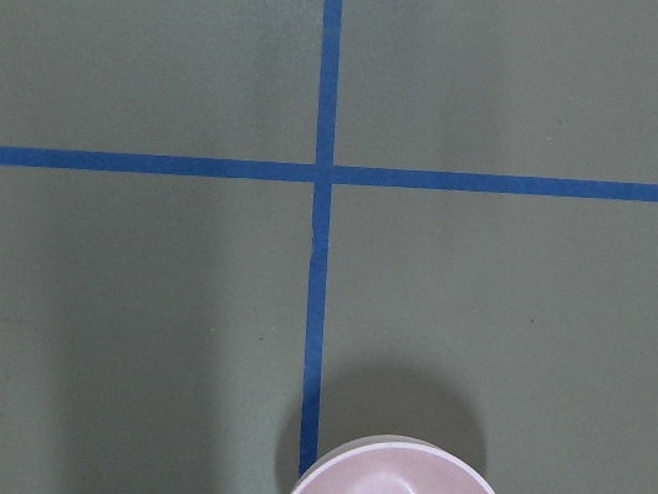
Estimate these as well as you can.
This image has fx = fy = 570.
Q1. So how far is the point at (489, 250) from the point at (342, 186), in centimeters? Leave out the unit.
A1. 9.2

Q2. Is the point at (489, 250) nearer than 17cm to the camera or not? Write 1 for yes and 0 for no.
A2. 0

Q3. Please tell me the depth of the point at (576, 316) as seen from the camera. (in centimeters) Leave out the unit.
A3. 33.1

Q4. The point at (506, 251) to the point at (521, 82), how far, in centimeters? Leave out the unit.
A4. 9.6

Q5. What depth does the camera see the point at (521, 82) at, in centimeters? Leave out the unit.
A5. 32.6

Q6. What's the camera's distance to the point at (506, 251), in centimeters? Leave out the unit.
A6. 32.9

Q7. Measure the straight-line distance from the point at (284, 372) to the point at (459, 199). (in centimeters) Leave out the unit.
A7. 14.0

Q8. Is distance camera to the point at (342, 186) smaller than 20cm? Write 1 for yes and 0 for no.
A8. 0

